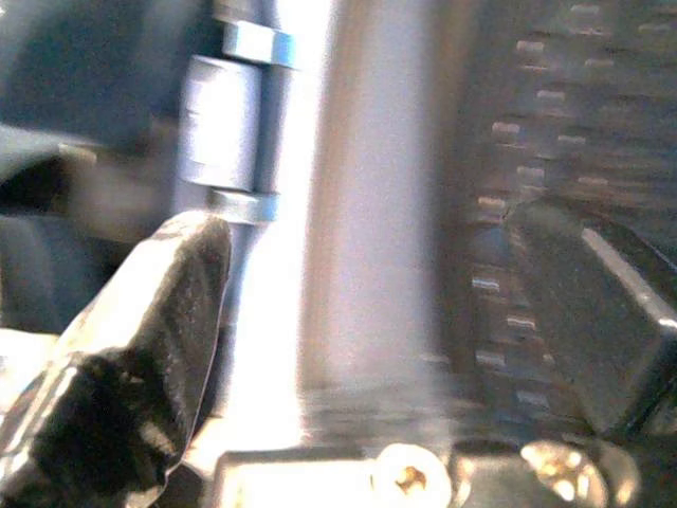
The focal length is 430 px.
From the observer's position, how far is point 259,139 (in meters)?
0.25

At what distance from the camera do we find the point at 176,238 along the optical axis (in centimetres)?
7.5

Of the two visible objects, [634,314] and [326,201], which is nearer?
[634,314]

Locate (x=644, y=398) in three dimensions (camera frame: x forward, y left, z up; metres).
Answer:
(0.065, -0.047, -0.023)

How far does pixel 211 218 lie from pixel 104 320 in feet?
0.11

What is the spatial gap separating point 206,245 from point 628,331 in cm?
7.2

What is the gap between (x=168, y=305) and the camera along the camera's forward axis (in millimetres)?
63

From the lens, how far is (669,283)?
64 millimetres

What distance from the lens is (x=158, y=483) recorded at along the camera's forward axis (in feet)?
0.22

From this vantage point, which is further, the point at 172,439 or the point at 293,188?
the point at 293,188

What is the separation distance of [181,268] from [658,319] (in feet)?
0.23

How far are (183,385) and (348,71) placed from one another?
214mm

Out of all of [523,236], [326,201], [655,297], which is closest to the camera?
[655,297]

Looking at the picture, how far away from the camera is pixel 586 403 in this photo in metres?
0.08

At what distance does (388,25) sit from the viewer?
0.760ft

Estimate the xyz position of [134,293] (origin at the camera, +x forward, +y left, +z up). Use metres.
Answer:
(0.063, 0.030, -0.007)

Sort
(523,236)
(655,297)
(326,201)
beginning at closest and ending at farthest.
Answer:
(655,297)
(523,236)
(326,201)

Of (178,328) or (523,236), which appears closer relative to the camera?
(178,328)

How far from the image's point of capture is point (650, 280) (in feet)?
0.21

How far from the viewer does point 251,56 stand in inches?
9.47

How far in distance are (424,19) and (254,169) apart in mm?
129

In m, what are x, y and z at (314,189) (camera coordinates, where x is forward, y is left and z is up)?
(0.248, 0.013, 0.033)
